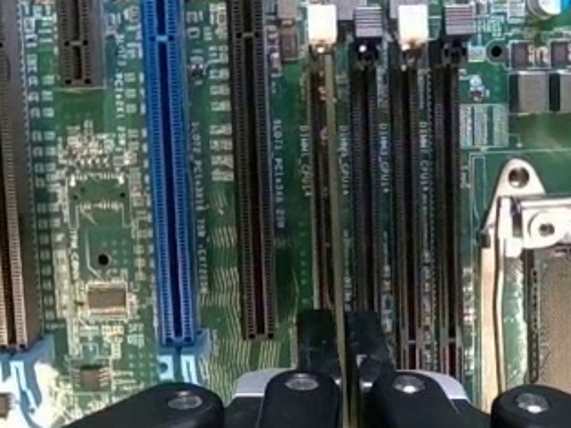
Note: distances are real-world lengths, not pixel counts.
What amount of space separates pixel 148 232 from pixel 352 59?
6.8cm

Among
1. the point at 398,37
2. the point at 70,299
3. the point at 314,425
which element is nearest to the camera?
the point at 314,425

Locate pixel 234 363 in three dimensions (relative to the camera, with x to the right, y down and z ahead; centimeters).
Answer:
(-1.3, 3.9, 19.3)

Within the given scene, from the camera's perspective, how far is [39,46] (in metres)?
0.178

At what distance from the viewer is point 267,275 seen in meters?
0.183

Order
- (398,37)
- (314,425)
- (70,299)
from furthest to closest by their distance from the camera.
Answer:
1. (70,299)
2. (398,37)
3. (314,425)

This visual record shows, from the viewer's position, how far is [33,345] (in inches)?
7.34

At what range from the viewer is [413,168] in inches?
7.16

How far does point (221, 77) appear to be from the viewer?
0.592ft

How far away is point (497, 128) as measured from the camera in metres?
0.184

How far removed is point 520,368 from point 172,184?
0.103 metres

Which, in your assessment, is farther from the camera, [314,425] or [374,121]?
[374,121]

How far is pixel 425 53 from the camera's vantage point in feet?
0.578

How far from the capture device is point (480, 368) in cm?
19.2

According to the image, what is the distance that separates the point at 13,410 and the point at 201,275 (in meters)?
0.062

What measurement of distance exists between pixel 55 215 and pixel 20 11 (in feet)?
0.173

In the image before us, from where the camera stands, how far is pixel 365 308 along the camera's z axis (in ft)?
0.614

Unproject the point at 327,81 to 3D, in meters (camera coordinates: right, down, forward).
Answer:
(0.010, -0.033, 0.176)

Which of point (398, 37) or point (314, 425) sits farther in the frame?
point (398, 37)

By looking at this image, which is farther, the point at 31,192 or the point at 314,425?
the point at 31,192

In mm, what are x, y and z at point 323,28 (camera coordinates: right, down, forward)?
(9, -44, 167)

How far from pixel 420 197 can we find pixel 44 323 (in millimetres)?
103

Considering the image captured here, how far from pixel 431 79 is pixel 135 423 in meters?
0.113
